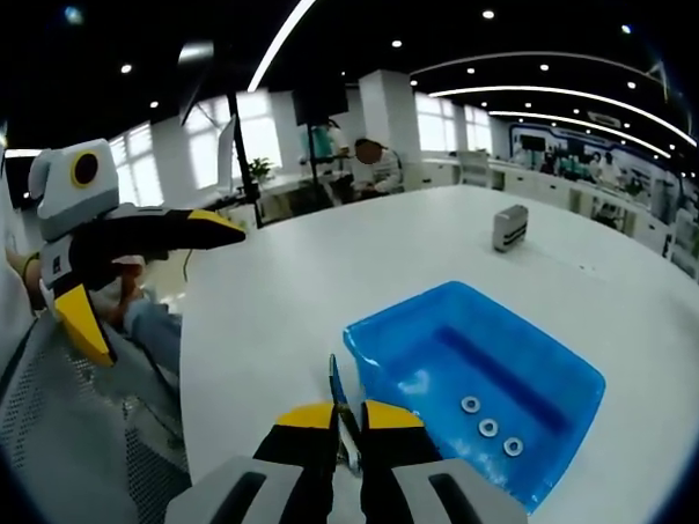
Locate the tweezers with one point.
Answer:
(339, 396)

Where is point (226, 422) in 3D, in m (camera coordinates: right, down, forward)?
(-0.101, 0.129, 0.148)

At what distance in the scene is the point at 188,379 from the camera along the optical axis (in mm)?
189

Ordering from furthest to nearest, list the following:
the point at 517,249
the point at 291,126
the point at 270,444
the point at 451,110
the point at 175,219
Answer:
1. the point at 451,110
2. the point at 291,126
3. the point at 517,249
4. the point at 175,219
5. the point at 270,444

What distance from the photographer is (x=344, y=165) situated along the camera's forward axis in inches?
79.28

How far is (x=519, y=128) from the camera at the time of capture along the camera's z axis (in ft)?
15.405

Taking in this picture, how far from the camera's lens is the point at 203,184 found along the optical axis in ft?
11.184

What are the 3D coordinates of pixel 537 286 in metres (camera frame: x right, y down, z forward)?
(0.264, 0.027, 0.268)

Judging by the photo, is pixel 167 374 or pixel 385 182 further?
pixel 385 182

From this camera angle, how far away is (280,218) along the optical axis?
3.147 metres

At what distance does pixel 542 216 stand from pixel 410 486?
798 mm

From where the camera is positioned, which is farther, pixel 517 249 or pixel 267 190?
pixel 267 190

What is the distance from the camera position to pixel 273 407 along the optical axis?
0.165 meters

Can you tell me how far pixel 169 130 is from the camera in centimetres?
278.7

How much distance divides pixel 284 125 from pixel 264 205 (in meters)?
1.672

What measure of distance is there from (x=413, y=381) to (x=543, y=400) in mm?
113

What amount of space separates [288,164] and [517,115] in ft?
19.317

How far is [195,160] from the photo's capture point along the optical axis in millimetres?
3202

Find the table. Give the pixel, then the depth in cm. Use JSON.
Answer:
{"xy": [322, 265], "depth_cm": 39.2}
